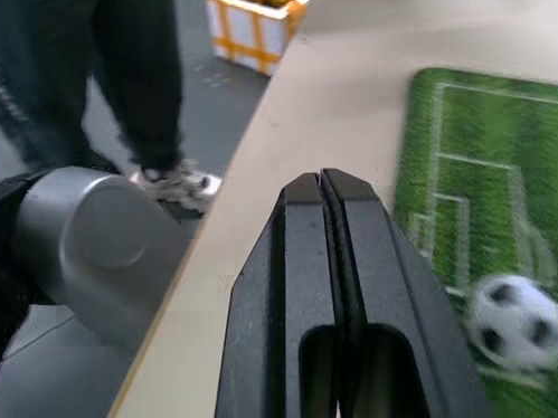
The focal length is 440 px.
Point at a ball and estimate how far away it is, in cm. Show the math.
Pixel: (521, 329)
Edges: (521, 276), (521, 370)
Apparent size = 370 - 276 = 94 px
True size ≈ 2.5 cm
Distance from the camera = focal length * true size / apparent size = 440 * 2.5 / 94 = 11.7 cm
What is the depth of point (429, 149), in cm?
16.8
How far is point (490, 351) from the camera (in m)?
0.114
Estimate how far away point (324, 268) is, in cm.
6.4
